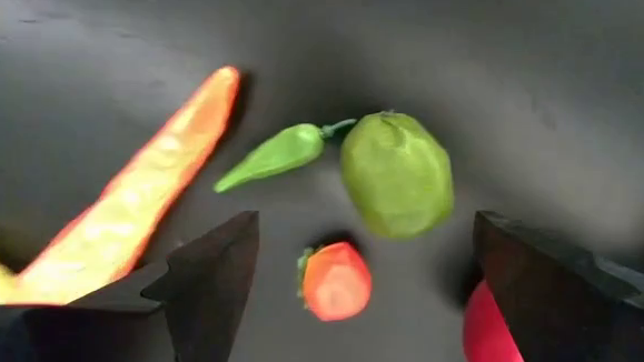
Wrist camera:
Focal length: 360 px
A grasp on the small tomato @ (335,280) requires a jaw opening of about 3 centimeters.
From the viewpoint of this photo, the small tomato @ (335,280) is 16 centimeters away.
